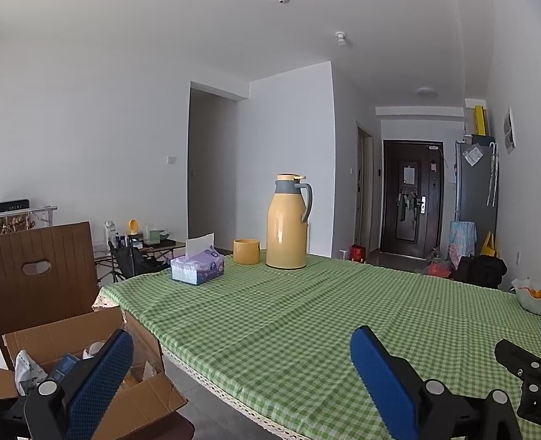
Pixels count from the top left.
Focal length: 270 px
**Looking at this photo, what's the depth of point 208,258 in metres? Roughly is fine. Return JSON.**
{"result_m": 0.75}

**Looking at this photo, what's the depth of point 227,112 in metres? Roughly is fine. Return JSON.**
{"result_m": 4.04}

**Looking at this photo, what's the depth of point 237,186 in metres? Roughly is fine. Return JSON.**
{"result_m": 4.03}

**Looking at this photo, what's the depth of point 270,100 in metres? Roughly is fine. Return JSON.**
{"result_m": 3.57}

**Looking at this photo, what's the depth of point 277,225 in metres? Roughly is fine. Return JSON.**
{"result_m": 0.89}

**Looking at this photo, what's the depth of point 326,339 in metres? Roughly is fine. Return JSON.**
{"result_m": 0.44}

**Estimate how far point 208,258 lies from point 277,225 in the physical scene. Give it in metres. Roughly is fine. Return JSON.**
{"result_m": 0.26}

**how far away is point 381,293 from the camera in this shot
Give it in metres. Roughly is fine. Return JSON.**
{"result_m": 0.66}

